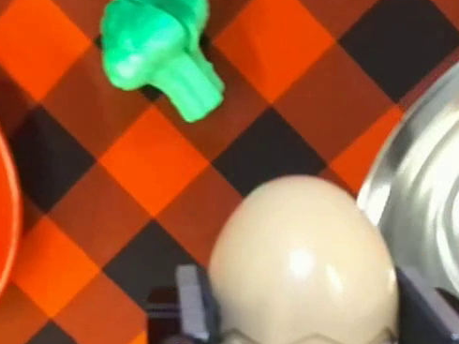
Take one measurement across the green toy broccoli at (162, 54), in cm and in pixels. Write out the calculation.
Real size ≈ 4.0 cm
Endpoints: (103, 66), (198, 47)
Size in the image = √((198 − 103)² + (66 − 47)²) = 97 px
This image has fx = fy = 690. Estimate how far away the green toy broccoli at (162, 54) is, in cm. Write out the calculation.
Depth = focal length × real size ÷ size in the image = 690 × 4.0 ÷ 97 = 28.5 cm
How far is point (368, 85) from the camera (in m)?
0.316
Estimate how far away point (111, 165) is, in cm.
34.4
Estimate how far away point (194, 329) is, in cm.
13.6
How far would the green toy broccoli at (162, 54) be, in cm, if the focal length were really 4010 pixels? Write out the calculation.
Depth = focal length × real size ÷ size in the image = 4010 × 4.0 ÷ 97 = 165.4 cm
